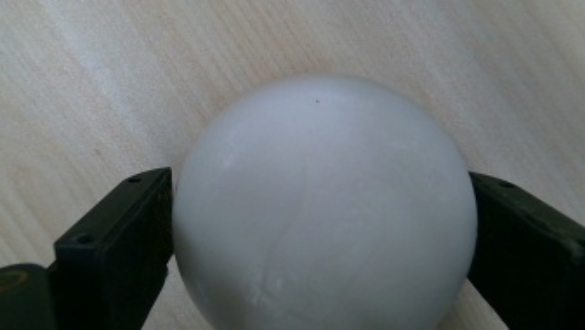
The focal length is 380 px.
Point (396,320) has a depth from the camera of 0.07 metres.
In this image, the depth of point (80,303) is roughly 0.06 metres.
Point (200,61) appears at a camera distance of 0.11 metres.
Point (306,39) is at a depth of 0.11 metres.
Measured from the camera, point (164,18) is 0.10 metres away.
